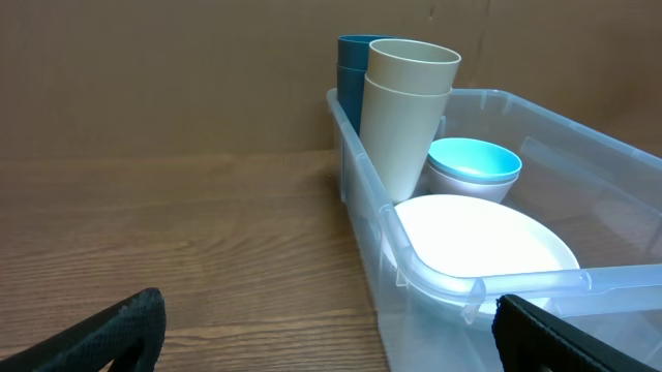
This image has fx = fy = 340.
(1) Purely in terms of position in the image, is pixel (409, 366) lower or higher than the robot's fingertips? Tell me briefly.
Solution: Pixel (409, 366) is lower in the image.
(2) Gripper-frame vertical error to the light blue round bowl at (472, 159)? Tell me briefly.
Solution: Shift 9.9 cm down.
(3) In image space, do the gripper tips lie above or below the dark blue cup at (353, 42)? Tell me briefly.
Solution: In the photo, the gripper tips are below the dark blue cup at (353, 42).
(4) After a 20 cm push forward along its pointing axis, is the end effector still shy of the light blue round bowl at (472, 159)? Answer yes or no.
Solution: yes
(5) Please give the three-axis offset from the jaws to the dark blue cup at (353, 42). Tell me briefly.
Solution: Roughly 2.3 cm right, 5.2 cm up and 33.8 cm forward.
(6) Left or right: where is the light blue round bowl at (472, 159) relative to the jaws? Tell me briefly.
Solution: Right.
